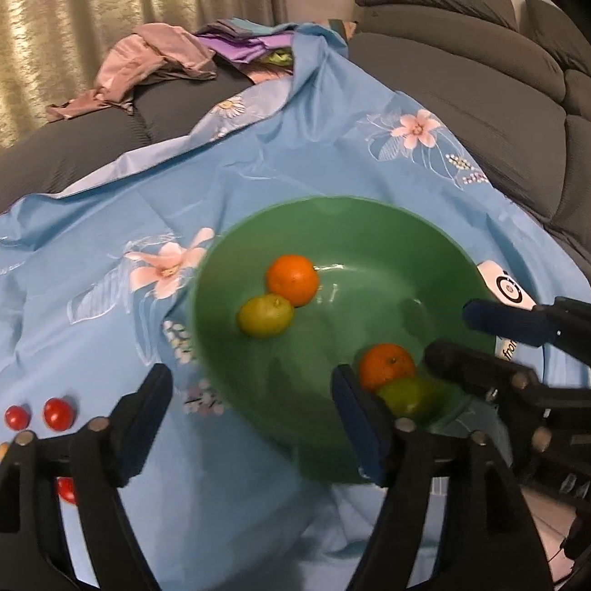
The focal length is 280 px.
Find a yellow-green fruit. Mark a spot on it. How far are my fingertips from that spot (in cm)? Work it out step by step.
Where the fingertips would meet: at (255, 370), depth ≈ 13.1 cm
Yellow-green fruit: at (263, 317), depth ≈ 20.3 cm
Forward = object depth - fingertip depth = 20.3 - 13.1 = 7.2 cm
Right of the fingertips ≈ 0.6 cm
Down from the fingertips ≈ -2.0 cm
Total distance = √(forward² + right² + down²) = √(7.2² + 0.6² + (-2.0)²) = 7.5 cm
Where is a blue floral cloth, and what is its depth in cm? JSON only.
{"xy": [78, 265], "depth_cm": 33.1}
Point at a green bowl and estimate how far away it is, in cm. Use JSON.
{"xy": [397, 282], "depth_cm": 23.8}
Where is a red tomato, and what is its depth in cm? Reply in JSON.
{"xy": [58, 415], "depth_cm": 18.1}
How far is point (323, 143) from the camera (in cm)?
51.5
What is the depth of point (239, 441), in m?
0.154
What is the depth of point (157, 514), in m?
0.146
